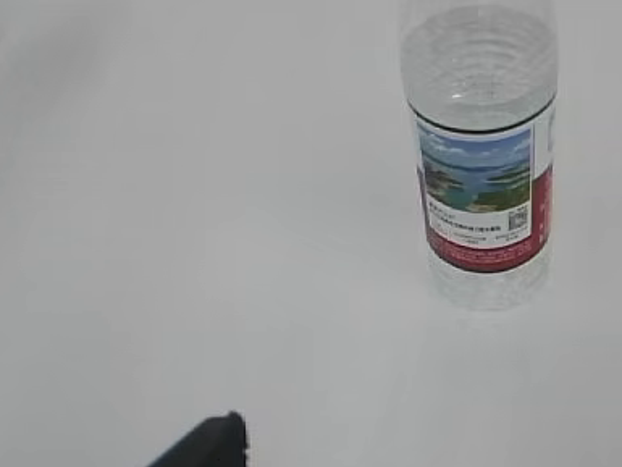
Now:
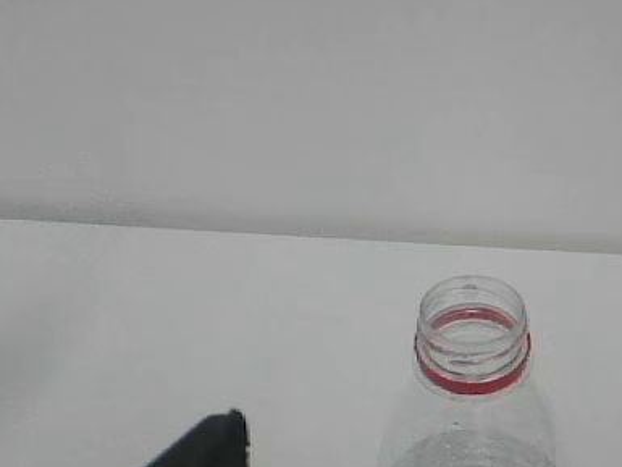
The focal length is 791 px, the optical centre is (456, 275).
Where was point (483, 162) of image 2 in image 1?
out of view
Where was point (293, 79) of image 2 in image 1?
out of view
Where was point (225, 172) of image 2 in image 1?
out of view
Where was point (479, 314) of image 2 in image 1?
out of view
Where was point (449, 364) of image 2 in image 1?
out of view
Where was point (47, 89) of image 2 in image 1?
out of view
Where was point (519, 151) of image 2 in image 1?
out of view
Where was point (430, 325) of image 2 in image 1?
out of view
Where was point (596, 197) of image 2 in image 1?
out of view
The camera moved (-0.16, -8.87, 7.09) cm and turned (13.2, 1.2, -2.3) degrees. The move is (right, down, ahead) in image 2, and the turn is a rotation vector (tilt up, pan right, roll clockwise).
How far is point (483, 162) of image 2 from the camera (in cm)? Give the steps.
Match in image 1: out of view, so can't triangulate
Depth ≈ 55.9 cm
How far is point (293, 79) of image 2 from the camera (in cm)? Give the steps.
Match in image 1: out of view, so can't triangulate
Depth ≈ 53.2 cm
